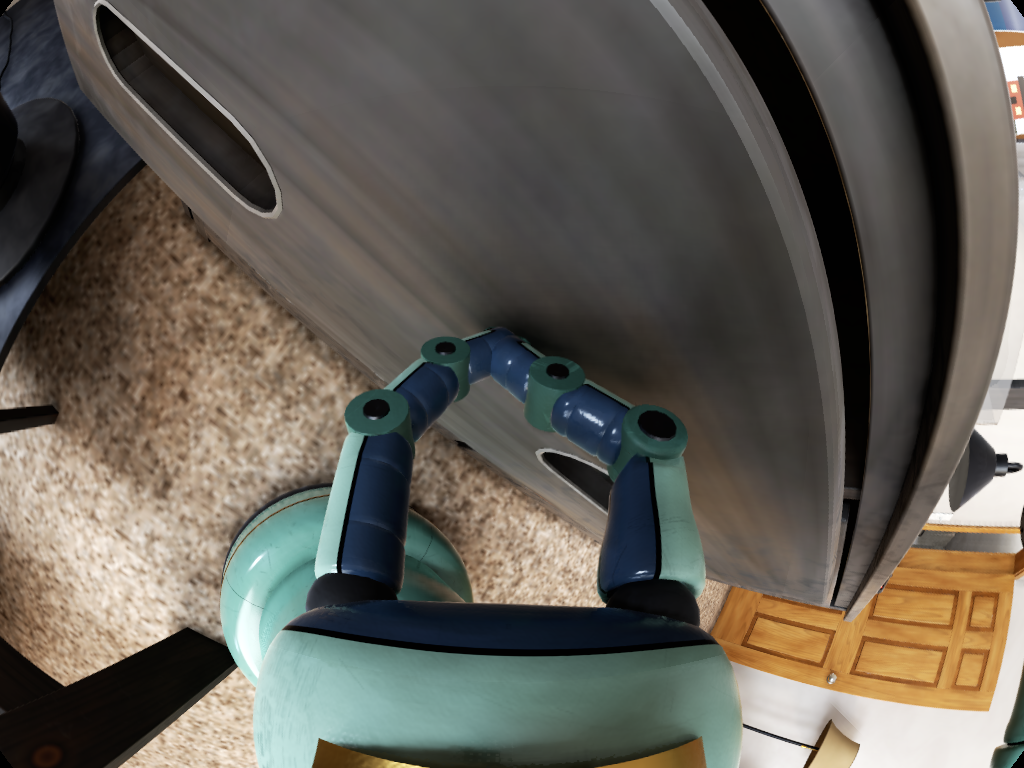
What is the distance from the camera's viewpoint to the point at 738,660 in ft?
5.048

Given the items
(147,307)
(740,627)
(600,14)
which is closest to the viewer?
(600,14)

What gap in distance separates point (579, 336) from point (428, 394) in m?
0.034

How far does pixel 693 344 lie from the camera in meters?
0.063

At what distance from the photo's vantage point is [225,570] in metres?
0.429

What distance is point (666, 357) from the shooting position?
70 millimetres

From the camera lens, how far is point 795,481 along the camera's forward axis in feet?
0.260

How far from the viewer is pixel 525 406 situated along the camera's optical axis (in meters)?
0.079

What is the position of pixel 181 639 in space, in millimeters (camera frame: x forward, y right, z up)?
(383, -596, -461)

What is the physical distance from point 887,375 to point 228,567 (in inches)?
29.44

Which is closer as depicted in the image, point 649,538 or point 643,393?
point 649,538

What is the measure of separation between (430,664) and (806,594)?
0.282m

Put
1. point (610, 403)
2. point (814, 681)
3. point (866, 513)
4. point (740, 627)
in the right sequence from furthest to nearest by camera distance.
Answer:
point (740, 627) → point (814, 681) → point (866, 513) → point (610, 403)

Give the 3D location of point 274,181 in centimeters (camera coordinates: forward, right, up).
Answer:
(8.1, -6.6, 5.7)

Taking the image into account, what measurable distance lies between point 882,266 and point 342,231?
0.181m

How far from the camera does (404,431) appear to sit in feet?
0.204

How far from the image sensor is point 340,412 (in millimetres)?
660

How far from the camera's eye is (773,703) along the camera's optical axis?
132.4cm

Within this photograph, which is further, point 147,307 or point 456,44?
point 147,307

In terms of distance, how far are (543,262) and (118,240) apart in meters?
0.811

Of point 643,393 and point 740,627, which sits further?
point 740,627

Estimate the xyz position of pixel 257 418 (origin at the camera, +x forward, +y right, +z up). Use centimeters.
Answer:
(56.5, -44.9, -6.1)

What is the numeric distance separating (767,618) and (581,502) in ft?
8.059
